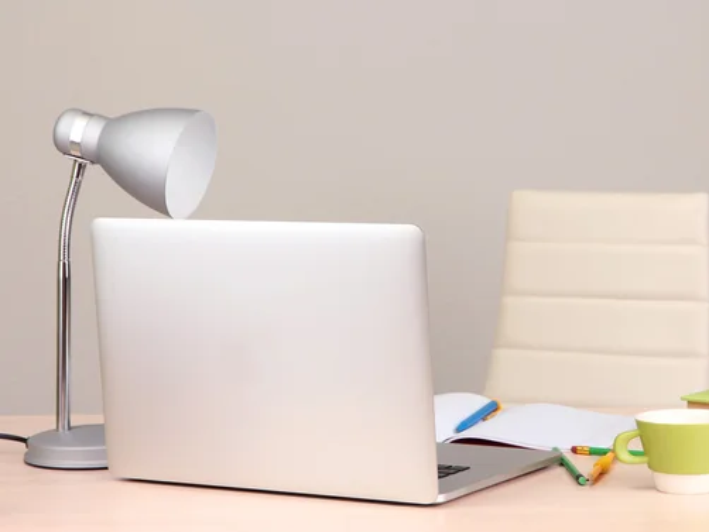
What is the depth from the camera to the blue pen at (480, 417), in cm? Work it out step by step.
Edge pixels: (455, 433), (499, 402)
Actual size across the view ~ 5.8 cm
Apparent size = sqrt((499 - 455)**2 + (433 - 402)**2) = 54 px
Focal length ~ 2350 px
Distance = focal length * actual size / apparent size = 2350 * 5.8 / 54 = 252.4 cm
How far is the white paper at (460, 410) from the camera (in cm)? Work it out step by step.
Edge pixels: (433, 400), (490, 400)
Actual size across the view ~ 6.2 cm
Apparent size = 490 - 433 = 57 px
Distance = focal length * actual size / apparent size = 2350 * 6.2 / 57 = 255.6 cm
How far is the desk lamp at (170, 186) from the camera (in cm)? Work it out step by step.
Edge pixels: (136, 110), (98, 469)
Actual size across the view ~ 36.2 cm
Apparent size = sqrt((136 - 98)**2 + (469 - 110)**2) = 361 px
Distance = focal length * actual size / apparent size = 2350 * 36.2 / 361 = 235.7 cm
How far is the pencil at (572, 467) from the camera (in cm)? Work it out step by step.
Edge pixels: (553, 448), (586, 485)
Actual size across the view ~ 4.7 cm
Apparent size = sqrt((586 - 553)**2 + (485 - 448)**2) = 50 px
Distance = focal length * actual size / apparent size = 2350 * 4.7 / 50 = 220.9 cm
